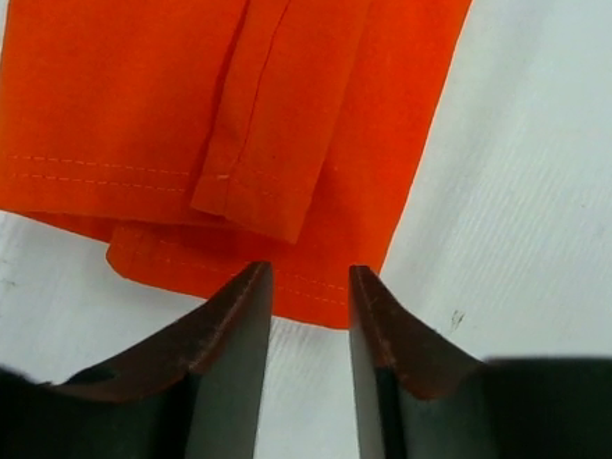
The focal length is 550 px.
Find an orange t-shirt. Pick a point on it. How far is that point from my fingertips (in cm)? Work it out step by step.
Where the fingertips would meet: pixel (310, 276), depth ~ 14.9 cm
Orange t-shirt: pixel (230, 42), depth ~ 19.0 cm
Forward = object depth - fingertip depth = 19.0 - 14.9 = 4.1 cm
Right of the fingertips ~ -3.0 cm
Down from the fingertips ~ -7.7 cm
Total distance = sqrt(forward**2 + right**2 + down**2) = sqrt(4.1**2 + (-3.0)**2 + (-7.7)**2) = 9.2 cm
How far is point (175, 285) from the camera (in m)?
0.196
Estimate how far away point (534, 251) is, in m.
0.262
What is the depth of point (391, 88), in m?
0.212
